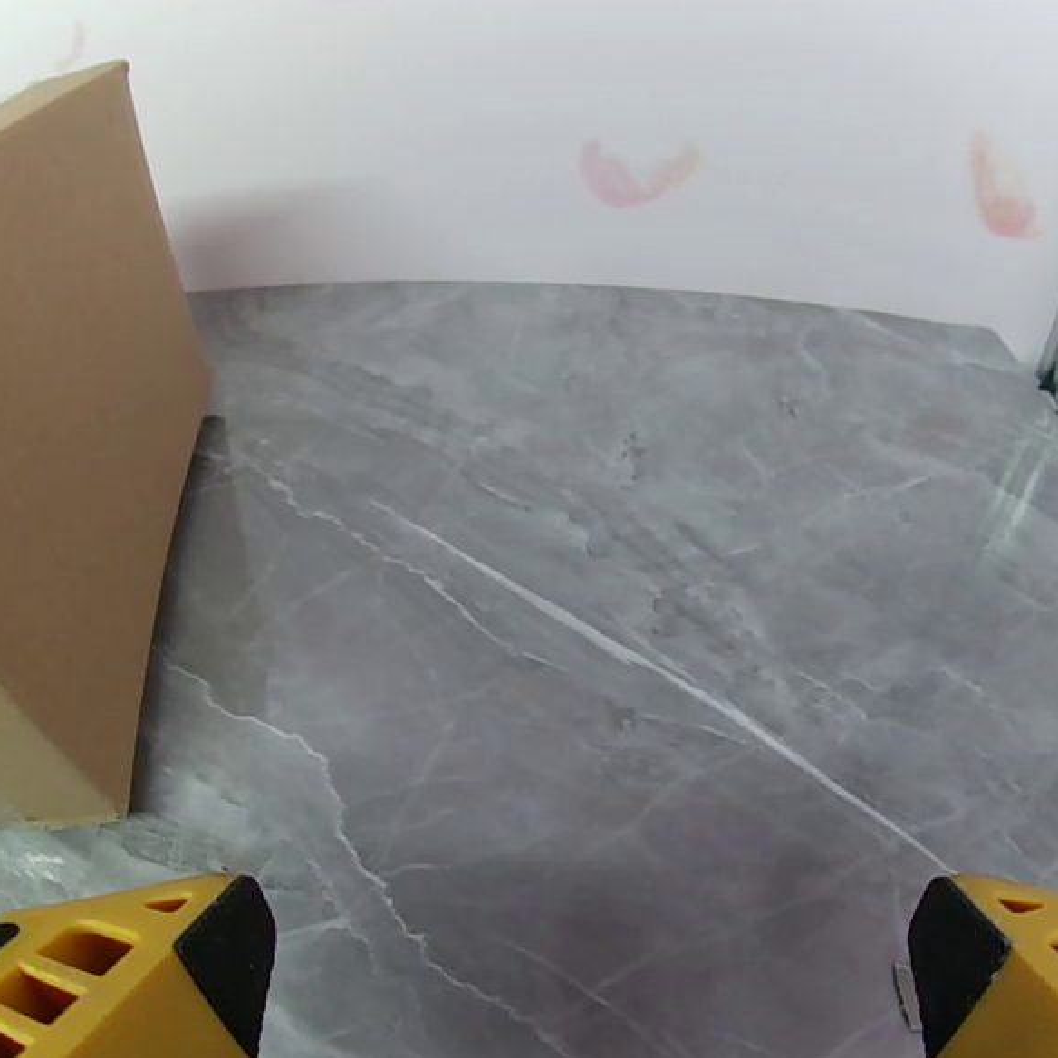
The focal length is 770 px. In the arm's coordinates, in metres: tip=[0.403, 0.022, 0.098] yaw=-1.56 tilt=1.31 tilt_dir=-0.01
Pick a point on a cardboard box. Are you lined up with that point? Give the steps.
Cardboard box: pixel (6, 412)
Spot straight below the gripper: (576, 1043)
Offset right in the image ≈ -0.147 m
Offset up in the image ≈ 0.096 m
Image right, in the arm's axes = (cos(yaw), sin(yaw)) = (cos(-1.56), sin(-1.56)) = (0.011, -1.000)
Image up, in the arm's axes = (-sin(yaw), cos(yaw)) = (1.000, 0.011)
Move = offset right × image right + offset up × image up = -0.147 × (0.011, -1.000) + 0.096 × (1.000, 0.011) = (0.094, 0.148) m
New position = tip + move = (0.403, 0.022) + (0.094, 0.148) = (0.497, 0.170) m
Distance to move = √(0.094² + 0.148²) = 0.175 m
Lined up (within 0.02 m)? 0.175 ≥ 0.02, so no
